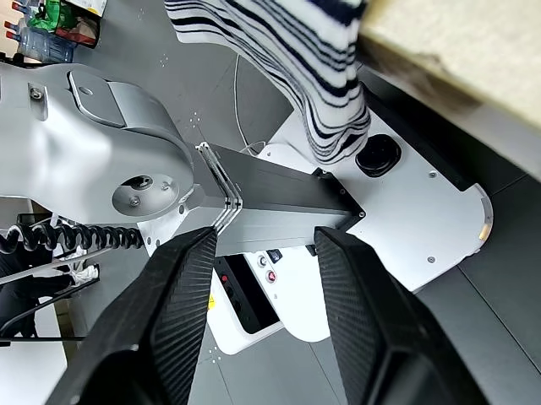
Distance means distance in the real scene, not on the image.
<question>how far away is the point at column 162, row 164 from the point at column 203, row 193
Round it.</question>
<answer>5 cm</answer>
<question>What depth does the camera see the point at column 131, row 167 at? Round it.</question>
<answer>19 cm</answer>
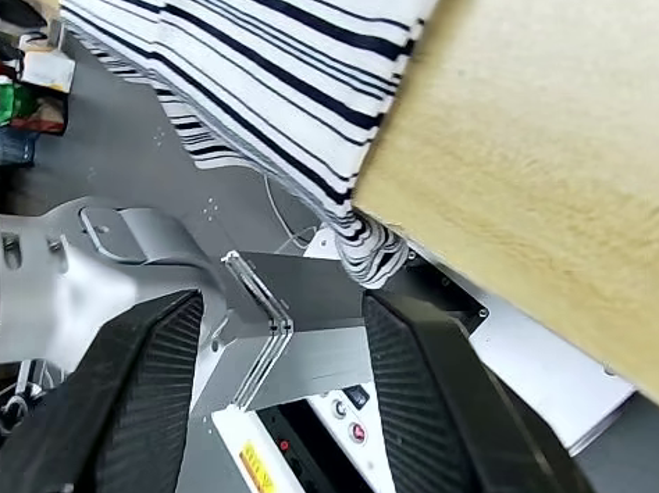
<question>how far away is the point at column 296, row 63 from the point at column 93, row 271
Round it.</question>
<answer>16 cm</answer>
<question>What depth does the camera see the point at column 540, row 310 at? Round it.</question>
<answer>9 cm</answer>
